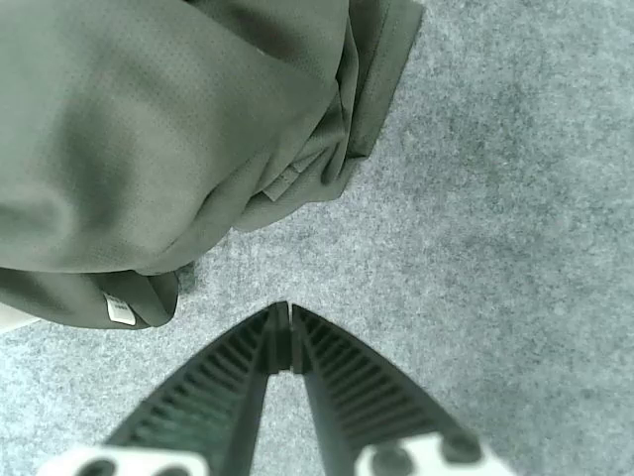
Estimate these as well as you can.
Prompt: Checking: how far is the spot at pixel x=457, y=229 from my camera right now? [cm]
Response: 24.8 centimetres

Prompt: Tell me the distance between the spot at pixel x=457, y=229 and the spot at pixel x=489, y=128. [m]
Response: 0.056 metres

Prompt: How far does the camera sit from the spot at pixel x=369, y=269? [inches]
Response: 9.9 inches

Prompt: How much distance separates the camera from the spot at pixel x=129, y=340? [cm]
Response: 26.1 centimetres

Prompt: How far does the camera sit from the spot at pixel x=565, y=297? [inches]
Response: 9.9 inches

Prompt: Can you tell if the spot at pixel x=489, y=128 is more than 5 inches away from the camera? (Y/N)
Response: Y

